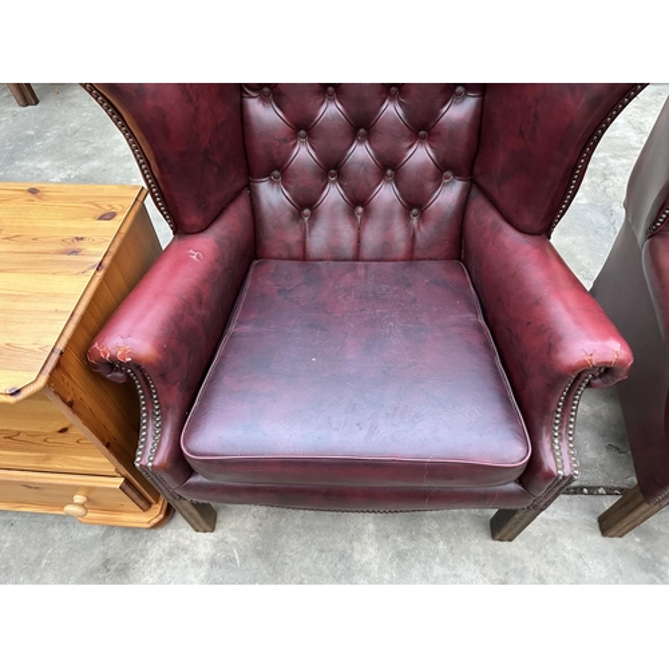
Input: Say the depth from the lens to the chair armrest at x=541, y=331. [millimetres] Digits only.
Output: 974
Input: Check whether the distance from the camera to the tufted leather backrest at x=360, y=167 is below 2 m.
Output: yes
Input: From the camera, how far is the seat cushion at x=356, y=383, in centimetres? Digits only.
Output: 103.5
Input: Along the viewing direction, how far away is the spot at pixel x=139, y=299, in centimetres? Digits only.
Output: 98.8
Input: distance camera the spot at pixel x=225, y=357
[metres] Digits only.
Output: 1.092
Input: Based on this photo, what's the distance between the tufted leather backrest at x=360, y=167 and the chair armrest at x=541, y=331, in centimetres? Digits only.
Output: 47.3
